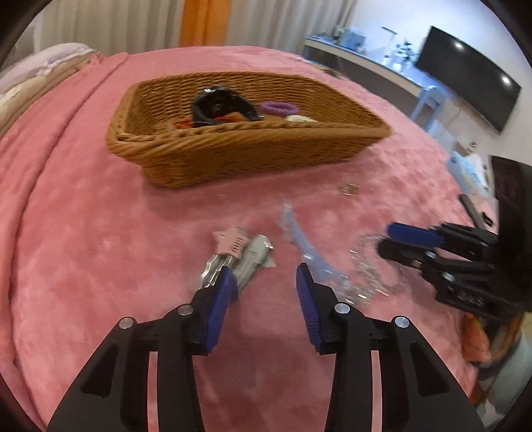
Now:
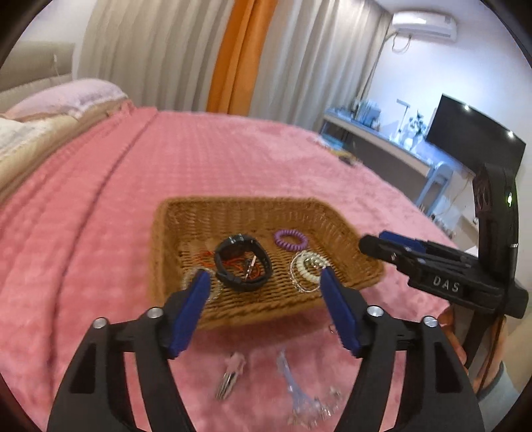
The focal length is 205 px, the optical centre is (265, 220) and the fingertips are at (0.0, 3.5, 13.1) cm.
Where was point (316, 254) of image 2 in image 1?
[309, 118]
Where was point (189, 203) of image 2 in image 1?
[163, 80]
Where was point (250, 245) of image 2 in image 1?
[233, 103]
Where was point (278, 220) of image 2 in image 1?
[264, 93]
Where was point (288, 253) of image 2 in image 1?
[278, 116]
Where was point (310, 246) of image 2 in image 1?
[301, 112]
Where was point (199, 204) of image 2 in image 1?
[174, 81]
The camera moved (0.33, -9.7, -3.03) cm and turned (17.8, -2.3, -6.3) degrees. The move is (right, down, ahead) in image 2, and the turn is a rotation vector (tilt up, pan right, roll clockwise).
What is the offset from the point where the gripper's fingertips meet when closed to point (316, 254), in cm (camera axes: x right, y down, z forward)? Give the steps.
In image 1: (309, 118)
Lens distortion: too large to triangulate
Depth ~ 29.6 cm
Right of the camera ~ 7.6 cm
Down from the camera ~ 5.2 cm
From the fingertips = (right, down, depth) - fingertips = (7.6, 5.2, 29.6) - (0.0, 3.5, 13.1) = (7.6, 1.7, 16.5) cm
Would the fingertips close on that exact spot? no
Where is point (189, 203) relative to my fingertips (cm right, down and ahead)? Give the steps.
In image 1: (163, 80)
Lens distortion: too large to triangulate
Depth ~ 27.4 cm
Right of the camera ~ -10.7 cm
Down from the camera ~ -2.4 cm
From the fingertips = (right, down, depth) - fingertips = (-10.7, -2.4, 27.4) - (0.0, 3.5, 13.1) = (-10.7, -5.9, 14.3) cm
Would the fingertips close on that exact spot? no
